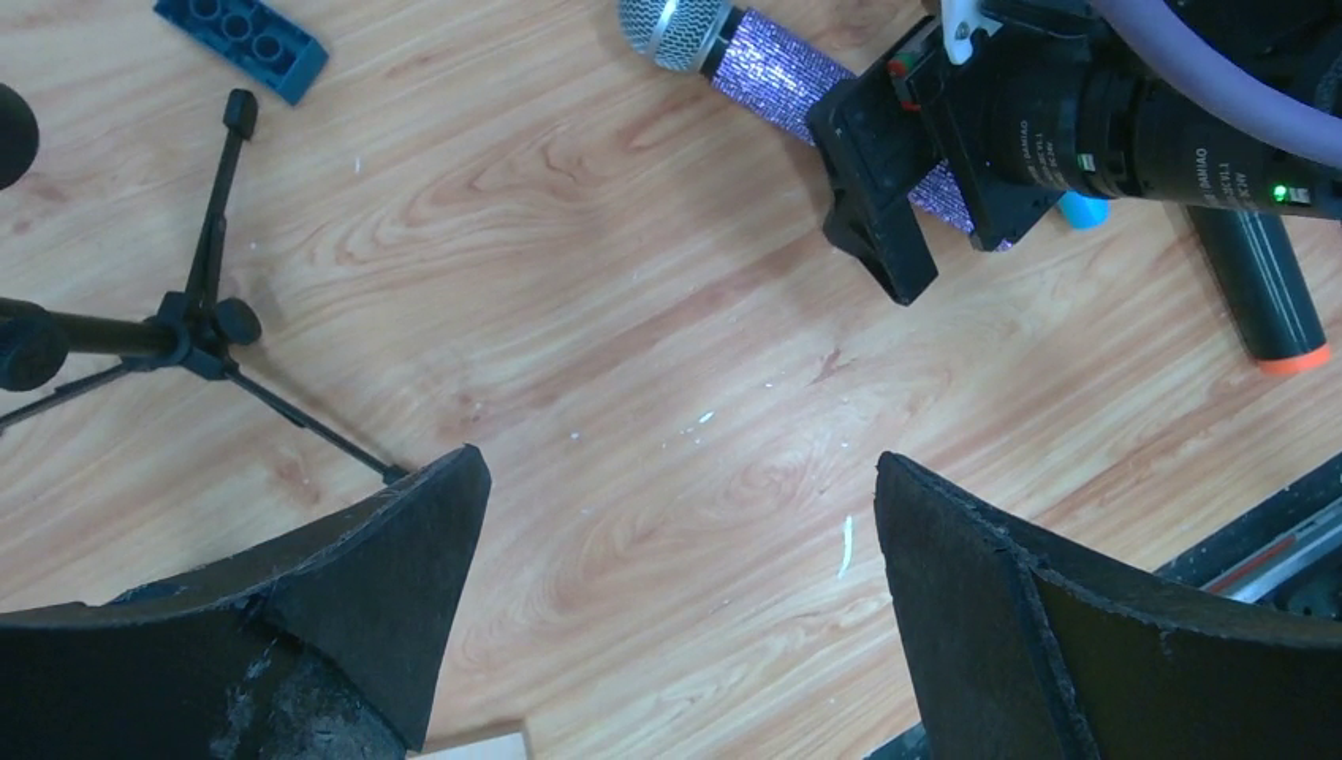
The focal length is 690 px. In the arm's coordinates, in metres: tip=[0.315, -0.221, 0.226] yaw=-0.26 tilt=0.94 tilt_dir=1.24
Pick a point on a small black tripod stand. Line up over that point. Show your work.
Small black tripod stand: at (184, 339)
Going straight down, the gripper lands at: (634, 438)
Gap right in the picture ~ -0.196 m
Gap up in the picture ~ 0.041 m
Picture right, in the arm's axes = (cos(yaw), sin(yaw)) = (cos(-0.26), sin(-0.26)) = (0.966, -0.257)
Picture up, in the arm's axes = (-sin(yaw), cos(yaw)) = (0.257, 0.966)
Move = gap right * picture right + gap up * picture up = -0.196 * (0.966, -0.257) + 0.041 * (0.257, 0.966) = (-0.179, 0.090) m
Goal = tip + move = (0.315, -0.221) + (-0.179, 0.090) = (0.136, -0.131) m
Distance to move = sqrt((-0.179)**2 + 0.090**2) = 0.200 m
Lined up before the move (within 0.02 m)? 0.200 >= 0.02, so no
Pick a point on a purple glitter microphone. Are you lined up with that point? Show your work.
Purple glitter microphone: at (719, 40)
Going straight down, the gripper lands at: (634, 438)
Gap right in the picture ~ 0.036 m
Gap up in the picture ~ 0.193 m
Picture right, in the arm's axes = (cos(yaw), sin(yaw)) = (cos(-0.26), sin(-0.26)) = (0.966, -0.257)
Picture up, in the arm's axes = (-sin(yaw), cos(yaw)) = (0.257, 0.966)
Move = gap right * picture right + gap up * picture up = 0.036 * (0.966, -0.257) + 0.193 * (0.257, 0.966) = (0.084, 0.177) m
Goal = tip + move = (0.315, -0.221) + (0.084, 0.177) = (0.399, -0.044) m
Distance to move = sqrt(0.084**2 + 0.177**2) = 0.196 m
Lined up (within 0.02 m)? 0.196 >= 0.02, so no
